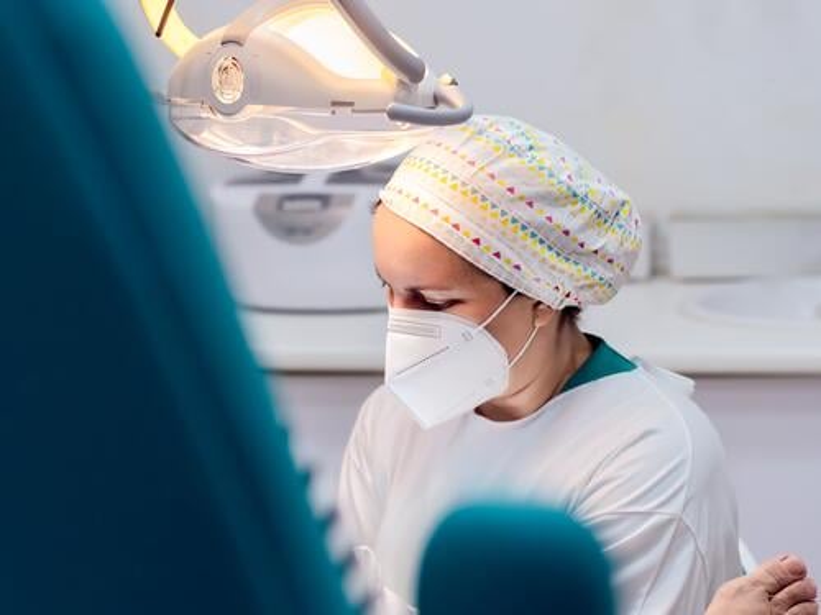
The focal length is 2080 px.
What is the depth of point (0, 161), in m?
0.887
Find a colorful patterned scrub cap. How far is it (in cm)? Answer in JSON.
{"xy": [521, 209], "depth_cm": 199.1}
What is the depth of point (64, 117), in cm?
88.6
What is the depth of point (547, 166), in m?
1.996
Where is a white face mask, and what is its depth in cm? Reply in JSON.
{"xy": [445, 363], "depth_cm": 207.2}
